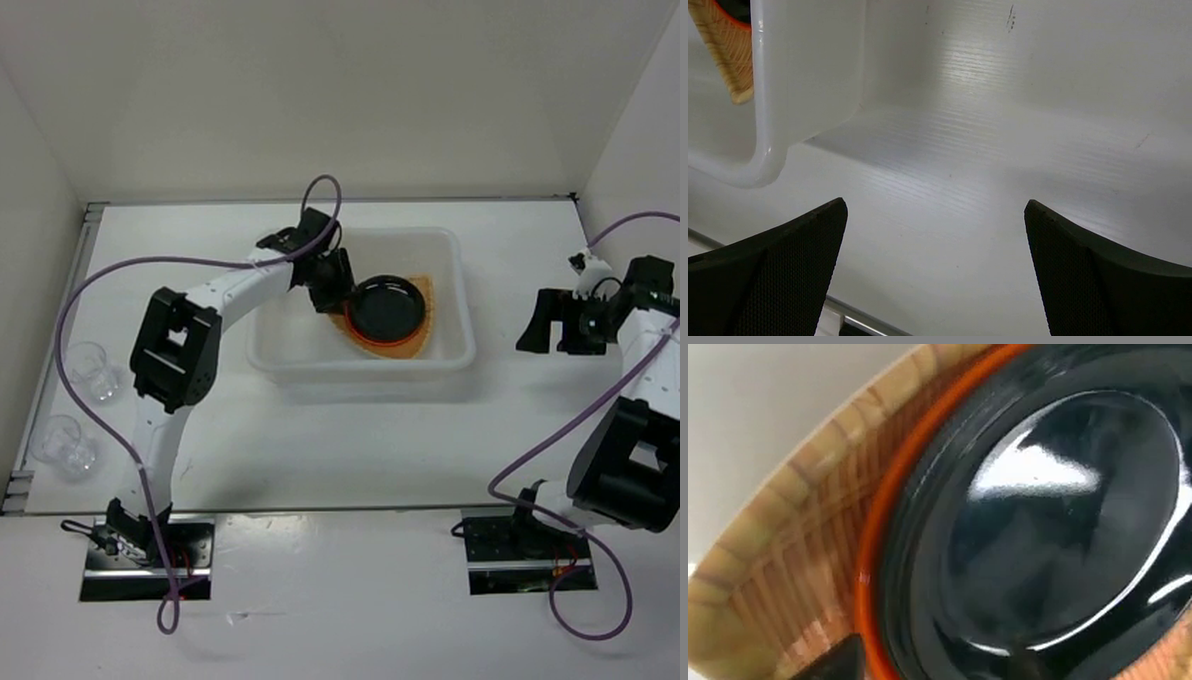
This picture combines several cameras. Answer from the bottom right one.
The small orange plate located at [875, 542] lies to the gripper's left.
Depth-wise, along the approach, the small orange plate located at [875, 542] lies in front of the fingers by 2.0 cm.
